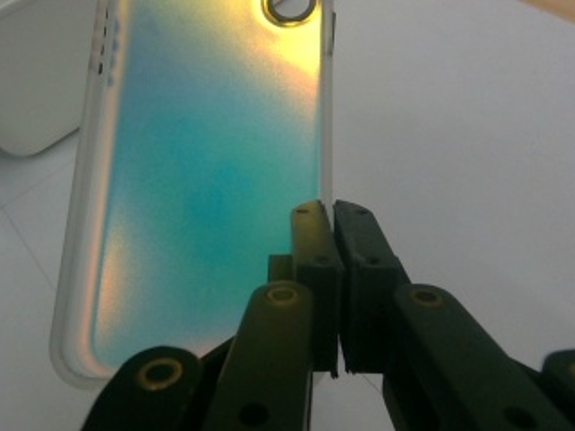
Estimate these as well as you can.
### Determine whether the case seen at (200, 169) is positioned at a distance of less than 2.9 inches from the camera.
No.

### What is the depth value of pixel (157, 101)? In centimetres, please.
16.4 centimetres.

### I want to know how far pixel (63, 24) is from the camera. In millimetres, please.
224 millimetres.

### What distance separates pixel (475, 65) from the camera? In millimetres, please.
279 millimetres.

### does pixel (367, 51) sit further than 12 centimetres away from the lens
Yes.

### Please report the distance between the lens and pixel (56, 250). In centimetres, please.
23.6 centimetres.

